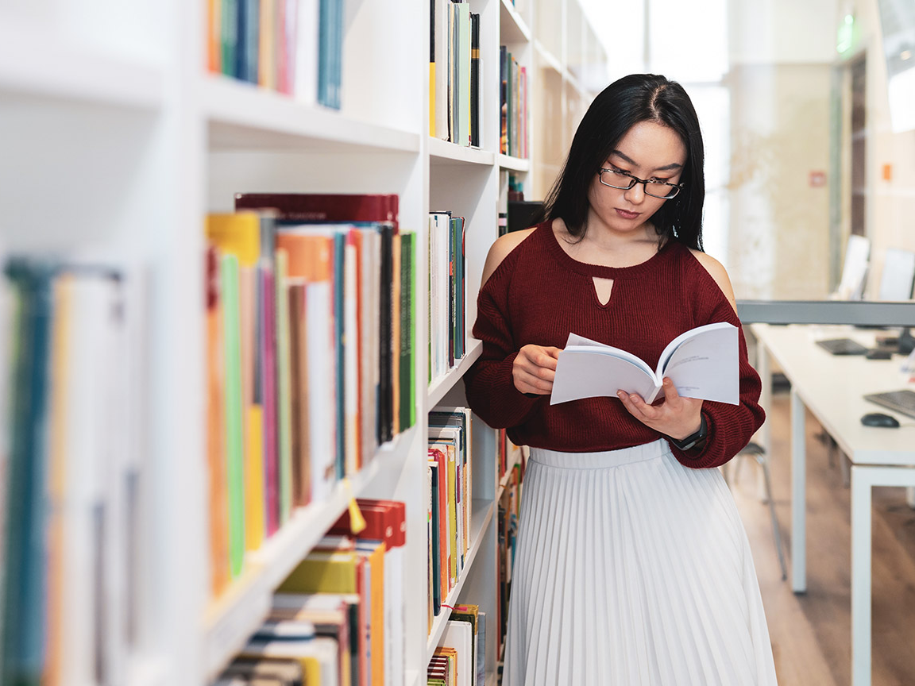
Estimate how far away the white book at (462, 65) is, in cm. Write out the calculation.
Edge pixels: (460, 1), (463, 145)
Real size ≈ 26.8 cm
Apparent size = √((463 − 460)² + (145 − 1)²) = 144 px
Focal length ≈ 940 px
Distance = focal length × real size / apparent size = 940 × 26.8 / 144 = 174.9 cm
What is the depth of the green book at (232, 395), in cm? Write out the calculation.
Edge pixels: (227, 252), (238, 574)
Real size ≈ 24.2 cm
Apparent size = √((238 − 227)² + (574 − 252)²) = 322 px
Distance = focal length × real size / apparent size = 940 × 24.2 / 322 = 70.6 cm
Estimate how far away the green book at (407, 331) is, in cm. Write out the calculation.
Edge pixels: (407, 232), (406, 429)
Real size ≈ 24.7 cm
Apparent size = √((407 − 406)² + (429 − 232)²) = 197 px
Distance = focal length × real size / apparent size = 940 × 24.7 / 197 = 117.9 cm
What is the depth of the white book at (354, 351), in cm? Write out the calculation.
Edge pixels: (352, 228), (352, 474)
Real size ≈ 24.9 cm
Apparent size = 474 − 228 = 246 px
Distance = focal length × real size / apparent size = 940 × 24.9 / 246 = 95.1 cm
